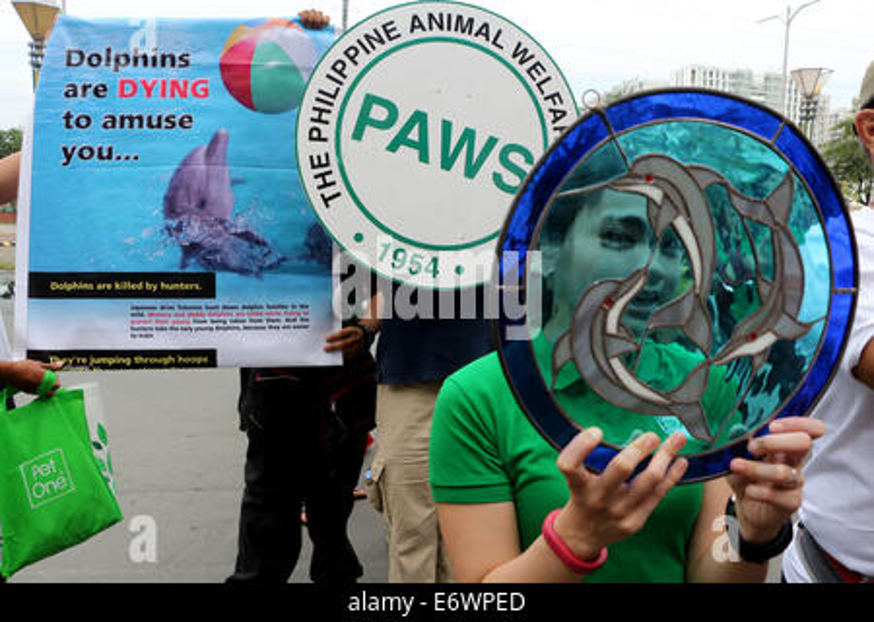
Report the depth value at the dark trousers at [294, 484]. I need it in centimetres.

About 255.7 cm.

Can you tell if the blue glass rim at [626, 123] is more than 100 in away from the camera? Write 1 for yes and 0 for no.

0

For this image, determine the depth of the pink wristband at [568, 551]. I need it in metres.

I'd say 1.181 m.

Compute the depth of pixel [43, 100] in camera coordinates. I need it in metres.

Pixel [43, 100] sits about 1.884 m away.

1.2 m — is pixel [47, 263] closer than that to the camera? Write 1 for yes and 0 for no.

0

